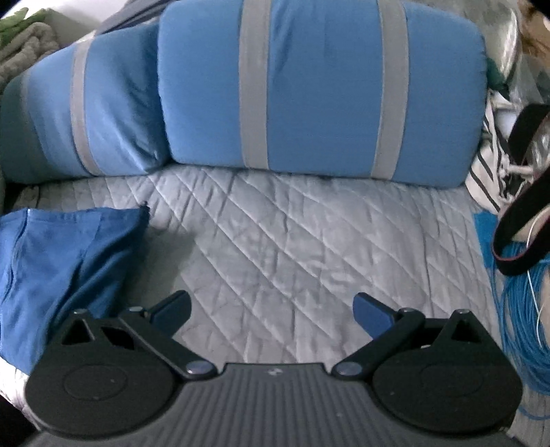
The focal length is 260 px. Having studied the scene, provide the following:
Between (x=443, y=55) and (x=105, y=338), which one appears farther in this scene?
(x=443, y=55)

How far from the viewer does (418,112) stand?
0.32 m

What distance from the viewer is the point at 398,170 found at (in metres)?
0.39

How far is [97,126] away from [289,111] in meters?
0.37

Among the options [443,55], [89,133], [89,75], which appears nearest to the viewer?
[443,55]

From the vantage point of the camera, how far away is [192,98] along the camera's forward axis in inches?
14.41

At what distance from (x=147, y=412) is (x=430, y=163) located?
1.543 ft

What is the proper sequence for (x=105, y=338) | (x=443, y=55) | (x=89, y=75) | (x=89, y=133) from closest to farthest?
(x=105, y=338) → (x=443, y=55) → (x=89, y=75) → (x=89, y=133)

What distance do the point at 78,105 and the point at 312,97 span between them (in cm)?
45.3

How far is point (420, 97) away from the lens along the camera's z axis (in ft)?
1.00

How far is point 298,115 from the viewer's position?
1.185 feet

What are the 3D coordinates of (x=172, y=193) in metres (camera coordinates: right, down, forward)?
(-0.184, -0.072, 0.433)

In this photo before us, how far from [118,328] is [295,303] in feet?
0.84

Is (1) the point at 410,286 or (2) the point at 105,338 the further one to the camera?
(1) the point at 410,286

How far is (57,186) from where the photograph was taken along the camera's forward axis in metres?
0.46

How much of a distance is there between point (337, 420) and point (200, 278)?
32.1cm

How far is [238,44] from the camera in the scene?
0.31m

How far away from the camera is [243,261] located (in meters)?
0.35

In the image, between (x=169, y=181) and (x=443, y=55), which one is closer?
(x=443, y=55)

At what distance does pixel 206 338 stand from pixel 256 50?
0.40 meters

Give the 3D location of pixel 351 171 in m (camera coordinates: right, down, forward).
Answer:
(0.127, -0.105, 0.410)

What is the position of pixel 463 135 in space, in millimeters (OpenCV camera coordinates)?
(319, -167, 327)

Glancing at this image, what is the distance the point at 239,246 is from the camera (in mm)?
366
